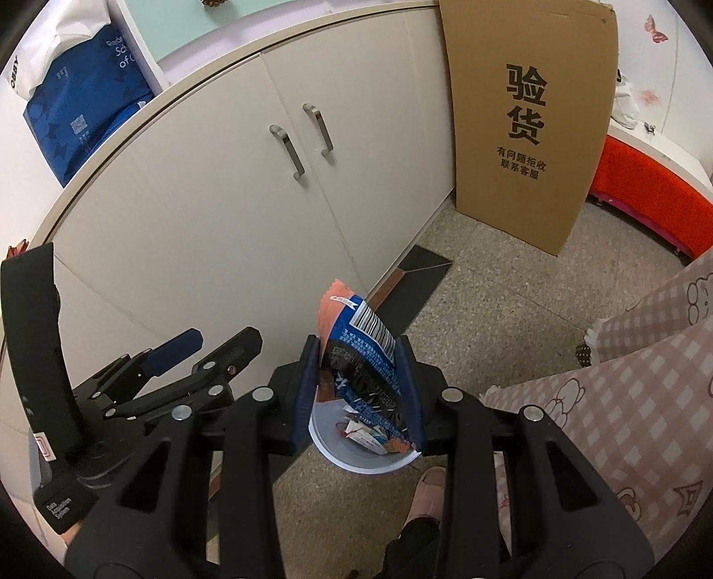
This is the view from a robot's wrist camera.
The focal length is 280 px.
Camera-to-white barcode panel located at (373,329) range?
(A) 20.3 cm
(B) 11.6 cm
(B) 11.6 cm

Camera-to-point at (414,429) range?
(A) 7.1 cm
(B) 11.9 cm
(A) 7.1 cm

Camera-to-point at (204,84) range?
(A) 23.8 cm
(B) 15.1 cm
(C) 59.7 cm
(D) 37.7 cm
(A) 23.8 cm

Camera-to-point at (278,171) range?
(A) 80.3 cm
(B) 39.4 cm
(B) 39.4 cm

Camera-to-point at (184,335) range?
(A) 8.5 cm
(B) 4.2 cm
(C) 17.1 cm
(C) 17.1 cm

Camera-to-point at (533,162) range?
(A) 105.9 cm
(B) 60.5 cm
(B) 60.5 cm

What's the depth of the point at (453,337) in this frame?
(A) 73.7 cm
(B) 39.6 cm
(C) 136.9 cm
(A) 73.7 cm

